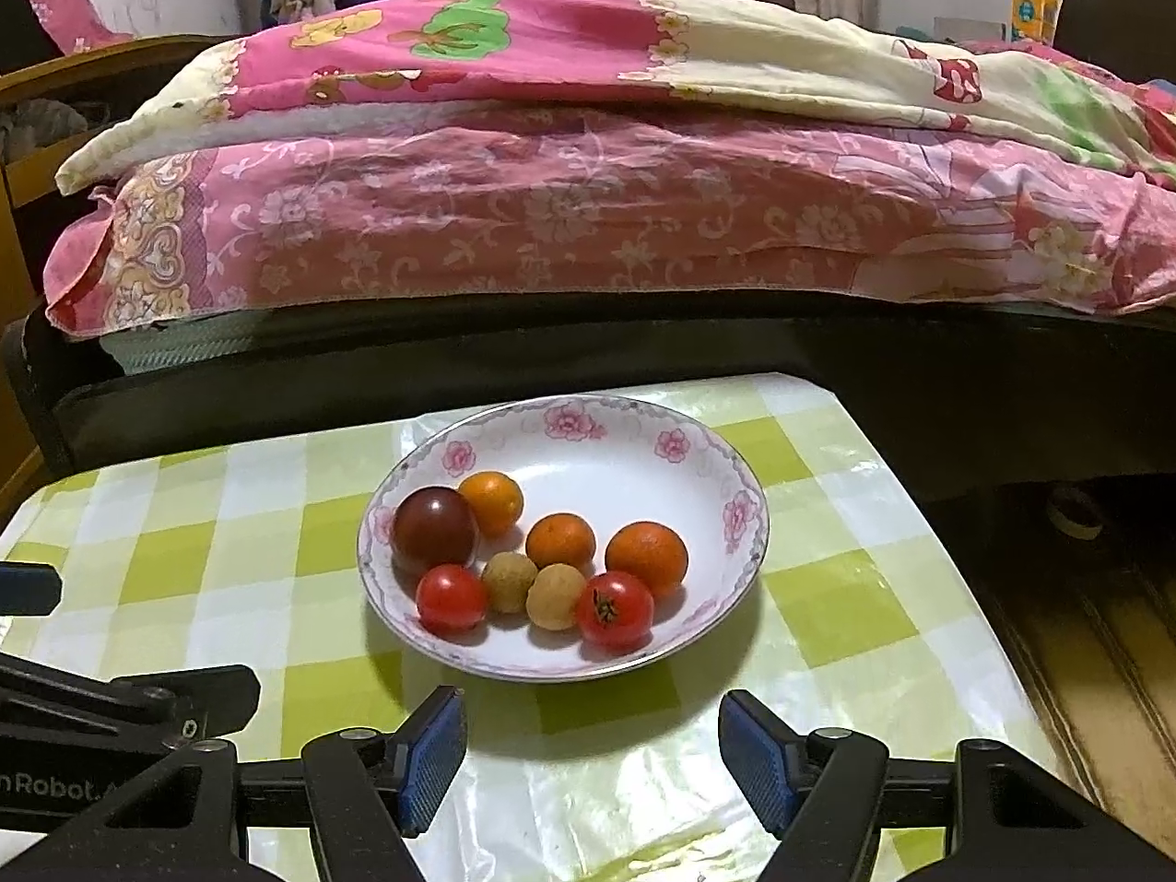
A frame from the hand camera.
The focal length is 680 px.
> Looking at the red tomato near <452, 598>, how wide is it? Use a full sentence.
The real width of the red tomato near <452, 598> is roughly 2.9 cm.
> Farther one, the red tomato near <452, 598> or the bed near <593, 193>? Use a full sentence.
Of the red tomato near <452, 598> and the bed near <593, 193>, the one with the larger depth is the bed.
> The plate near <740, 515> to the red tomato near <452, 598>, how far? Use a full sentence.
The vector from the plate near <740, 515> to the red tomato near <452, 598> has a length of 13.2 cm.
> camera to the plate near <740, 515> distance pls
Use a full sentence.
The plate near <740, 515> sits 30.2 cm from the camera.
